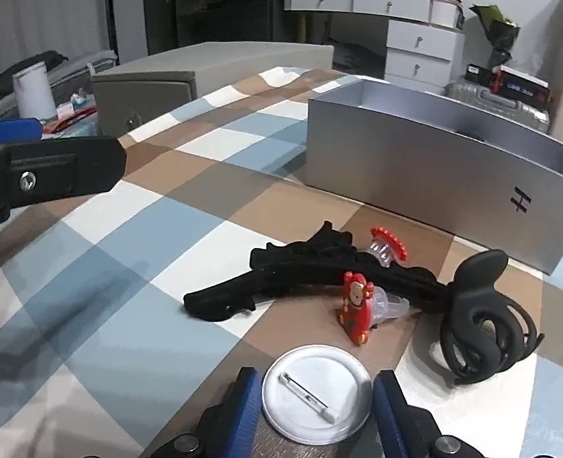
Input: Point 95,240 — depth?
A. 20.3 cm B. 12.8 cm
Output: A
Input: Depth reading at point 359,173?
A. 44.0 cm B. 5.0 cm C. 21.4 cm D. 10.4 cm
Output: C
Input: How far is point 123,278 from me, looking through this camera?
A. 10.5 cm B. 17.3 cm C. 28.6 cm
Output: B
